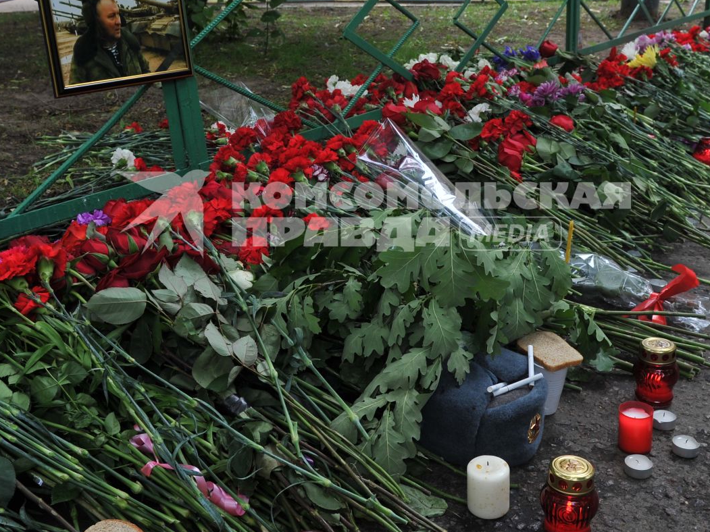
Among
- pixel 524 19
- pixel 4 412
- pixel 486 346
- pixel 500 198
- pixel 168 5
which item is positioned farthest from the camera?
pixel 524 19

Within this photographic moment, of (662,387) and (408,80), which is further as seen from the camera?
(408,80)

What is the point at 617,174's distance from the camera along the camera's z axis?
362cm

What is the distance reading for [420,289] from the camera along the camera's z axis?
2.44 m

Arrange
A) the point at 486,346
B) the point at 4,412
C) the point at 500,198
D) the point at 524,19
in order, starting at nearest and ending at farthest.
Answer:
the point at 4,412
the point at 486,346
the point at 500,198
the point at 524,19

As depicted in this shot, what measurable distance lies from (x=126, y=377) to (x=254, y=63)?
487 cm

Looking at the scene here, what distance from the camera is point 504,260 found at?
2.46 metres

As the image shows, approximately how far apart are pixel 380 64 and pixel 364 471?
254 cm

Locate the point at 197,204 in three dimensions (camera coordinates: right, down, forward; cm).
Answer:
(-44, -17, 246)

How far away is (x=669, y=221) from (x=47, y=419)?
8.56 ft

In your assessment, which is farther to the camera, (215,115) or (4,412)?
(215,115)

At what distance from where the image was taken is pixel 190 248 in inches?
91.7

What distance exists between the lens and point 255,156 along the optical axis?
293 centimetres

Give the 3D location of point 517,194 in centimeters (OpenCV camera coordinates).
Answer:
(64, -29, 346)

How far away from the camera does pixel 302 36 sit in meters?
7.95

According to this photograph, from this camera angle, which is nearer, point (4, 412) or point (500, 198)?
point (4, 412)

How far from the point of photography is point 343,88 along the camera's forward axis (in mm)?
3890

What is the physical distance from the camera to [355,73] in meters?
6.22

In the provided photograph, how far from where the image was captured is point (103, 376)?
6.94ft

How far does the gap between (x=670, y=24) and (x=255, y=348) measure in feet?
21.0

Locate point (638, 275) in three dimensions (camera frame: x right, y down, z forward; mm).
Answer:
(1059, 33, 3271)

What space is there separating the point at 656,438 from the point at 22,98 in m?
4.59

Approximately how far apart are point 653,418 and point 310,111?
1.83 meters
